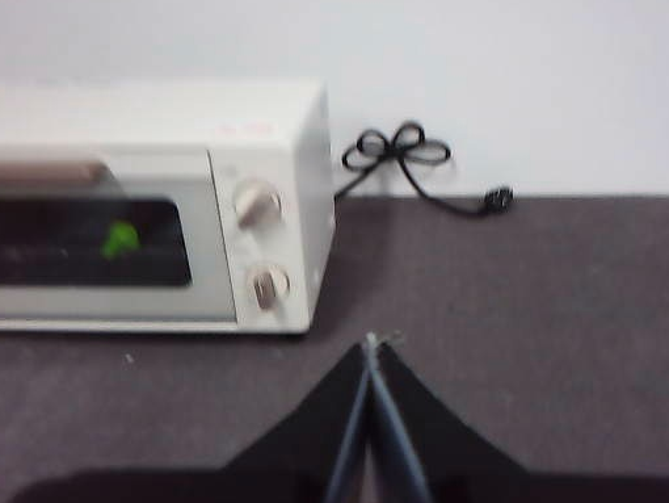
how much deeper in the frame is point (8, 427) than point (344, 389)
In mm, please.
approximately 378 mm
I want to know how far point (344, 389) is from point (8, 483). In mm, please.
approximately 425 mm
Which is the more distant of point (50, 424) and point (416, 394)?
point (50, 424)
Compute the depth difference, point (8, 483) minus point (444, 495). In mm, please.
approximately 366 mm
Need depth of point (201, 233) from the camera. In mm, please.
approximately 488 mm
